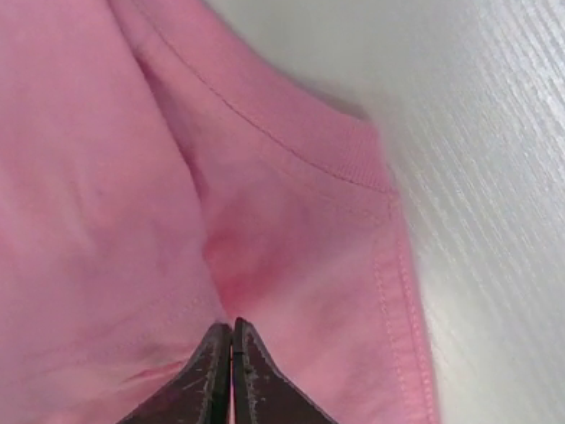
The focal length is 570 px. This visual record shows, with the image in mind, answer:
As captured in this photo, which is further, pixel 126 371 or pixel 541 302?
pixel 126 371

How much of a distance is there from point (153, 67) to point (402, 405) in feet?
0.458

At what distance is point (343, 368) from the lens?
0.193 m

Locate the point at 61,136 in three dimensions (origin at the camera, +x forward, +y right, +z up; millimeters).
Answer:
(188, -75, 25)

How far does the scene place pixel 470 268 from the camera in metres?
0.173

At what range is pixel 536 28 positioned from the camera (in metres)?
0.153

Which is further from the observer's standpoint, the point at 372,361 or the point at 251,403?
the point at 372,361

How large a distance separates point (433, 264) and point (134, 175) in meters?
0.100

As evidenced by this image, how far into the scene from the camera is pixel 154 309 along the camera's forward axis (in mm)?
191

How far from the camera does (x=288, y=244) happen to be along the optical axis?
0.608 feet

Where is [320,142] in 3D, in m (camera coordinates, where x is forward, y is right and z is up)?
(0.173, 0.011, 0.021)

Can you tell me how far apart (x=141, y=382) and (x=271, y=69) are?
0.120 meters

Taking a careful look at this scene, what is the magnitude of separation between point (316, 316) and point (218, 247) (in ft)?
0.133

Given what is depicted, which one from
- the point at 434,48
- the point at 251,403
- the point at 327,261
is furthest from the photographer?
the point at 327,261

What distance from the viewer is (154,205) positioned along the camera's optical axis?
0.618 feet

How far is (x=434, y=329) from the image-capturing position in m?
0.181

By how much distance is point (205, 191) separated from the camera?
0.617 feet

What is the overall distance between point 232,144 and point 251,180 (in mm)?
13

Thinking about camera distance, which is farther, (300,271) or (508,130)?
(300,271)

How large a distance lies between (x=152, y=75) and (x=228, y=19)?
31 millimetres

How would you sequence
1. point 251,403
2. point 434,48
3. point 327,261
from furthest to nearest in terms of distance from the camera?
point 327,261, point 434,48, point 251,403

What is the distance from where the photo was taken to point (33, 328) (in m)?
0.202

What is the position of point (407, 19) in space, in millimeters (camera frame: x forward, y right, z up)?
(159, 34, 52)
